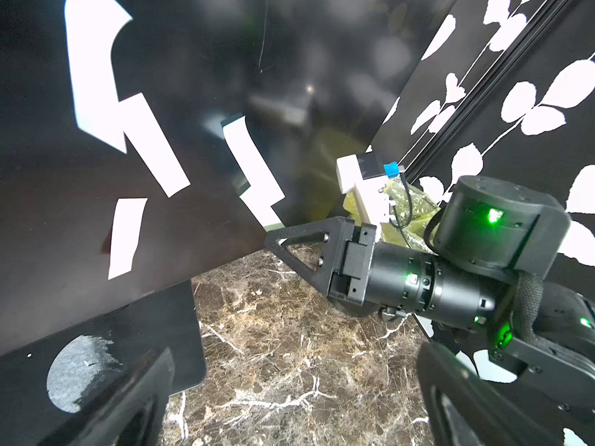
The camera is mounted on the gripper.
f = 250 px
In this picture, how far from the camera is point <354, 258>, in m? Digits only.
0.203
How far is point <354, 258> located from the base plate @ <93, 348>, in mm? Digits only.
399
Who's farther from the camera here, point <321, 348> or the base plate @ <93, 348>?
point <321, 348>
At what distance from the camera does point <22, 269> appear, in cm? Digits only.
16.7
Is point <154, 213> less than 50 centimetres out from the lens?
yes
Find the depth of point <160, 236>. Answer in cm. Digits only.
22.7
